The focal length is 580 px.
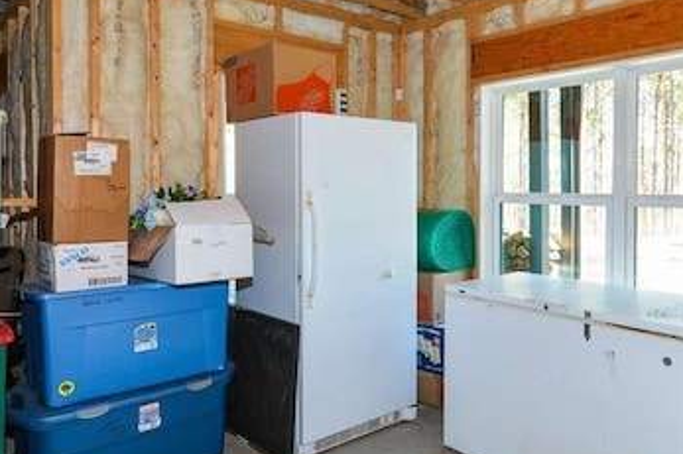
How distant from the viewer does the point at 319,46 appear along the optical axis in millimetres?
4223

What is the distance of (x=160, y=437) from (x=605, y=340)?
2161 millimetres

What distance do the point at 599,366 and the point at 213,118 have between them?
8.77 feet

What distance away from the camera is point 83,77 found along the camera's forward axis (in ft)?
11.0

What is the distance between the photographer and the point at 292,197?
3.11 metres

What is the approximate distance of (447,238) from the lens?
3.91 meters

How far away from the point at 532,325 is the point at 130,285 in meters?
1.95

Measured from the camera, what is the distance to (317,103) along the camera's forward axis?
365 centimetres

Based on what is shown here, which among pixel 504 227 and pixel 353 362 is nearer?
pixel 353 362

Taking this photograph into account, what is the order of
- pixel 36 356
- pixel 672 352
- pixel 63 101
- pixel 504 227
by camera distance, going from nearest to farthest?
pixel 672 352 → pixel 36 356 → pixel 63 101 → pixel 504 227

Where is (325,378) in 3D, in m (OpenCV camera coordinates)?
(-0.08, 0.83, 3.21)

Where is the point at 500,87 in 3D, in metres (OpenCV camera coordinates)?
(1.15, -1.00, 4.02)

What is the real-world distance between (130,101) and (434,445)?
2679 millimetres

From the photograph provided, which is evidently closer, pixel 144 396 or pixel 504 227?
pixel 144 396

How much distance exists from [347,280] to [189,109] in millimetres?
1507

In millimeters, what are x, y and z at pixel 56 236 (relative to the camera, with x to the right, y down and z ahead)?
(-1275, 40, 2681)

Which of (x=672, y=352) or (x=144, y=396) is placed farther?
(x=144, y=396)

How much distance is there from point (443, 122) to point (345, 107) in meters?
0.91

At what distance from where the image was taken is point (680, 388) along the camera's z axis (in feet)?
7.30

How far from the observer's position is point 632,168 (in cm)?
330

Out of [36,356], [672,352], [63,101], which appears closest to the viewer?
[672,352]

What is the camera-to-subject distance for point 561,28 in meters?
3.49

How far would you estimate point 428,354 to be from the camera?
12.4ft
